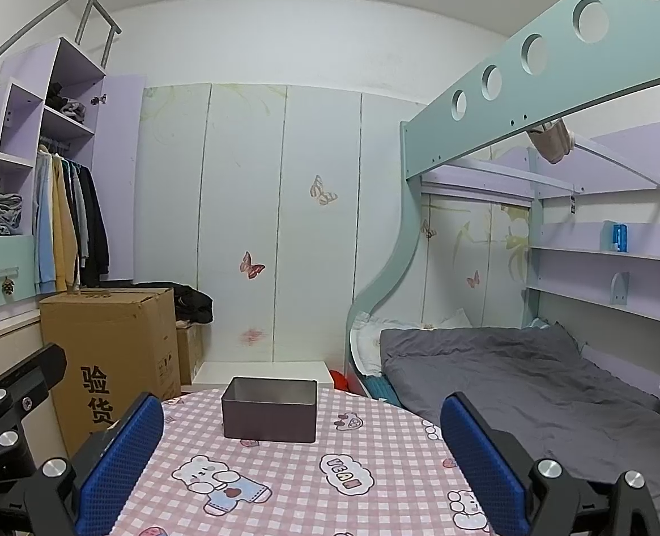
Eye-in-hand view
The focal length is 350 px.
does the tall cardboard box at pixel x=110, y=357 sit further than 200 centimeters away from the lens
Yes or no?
No
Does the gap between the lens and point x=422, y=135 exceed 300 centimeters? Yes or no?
No
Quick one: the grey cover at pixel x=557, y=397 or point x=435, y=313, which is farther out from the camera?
point x=435, y=313
